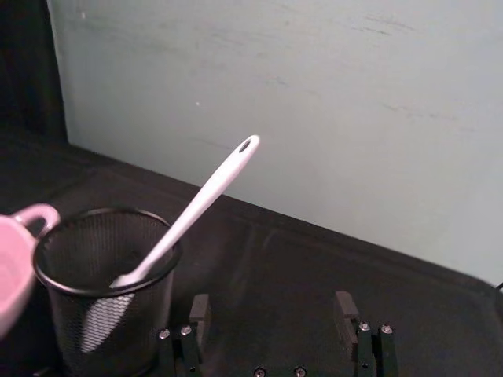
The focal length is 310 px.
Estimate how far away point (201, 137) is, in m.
0.786
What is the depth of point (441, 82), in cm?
58.4
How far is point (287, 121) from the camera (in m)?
0.703
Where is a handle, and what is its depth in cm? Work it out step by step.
Location: (238, 159)
Edge pixels: (135, 279), (258, 136)
Apparent size = sqrt((258 - 135)**2 + (279 - 136)**2) = 189 px
True size ~ 13.3 cm
Depth = focal length * true size / apparent size = 310 * 13.3 / 189 = 21.8 cm
